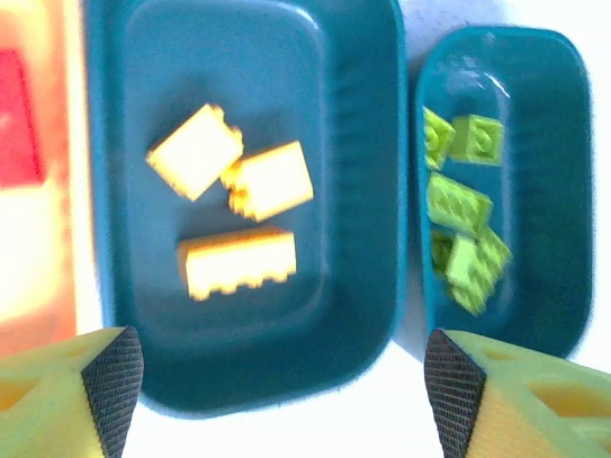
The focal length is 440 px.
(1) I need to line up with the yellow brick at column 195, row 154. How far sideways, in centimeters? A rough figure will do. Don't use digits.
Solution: Left by five centimetres
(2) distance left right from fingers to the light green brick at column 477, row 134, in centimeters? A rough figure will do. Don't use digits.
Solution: Right by fifteen centimetres
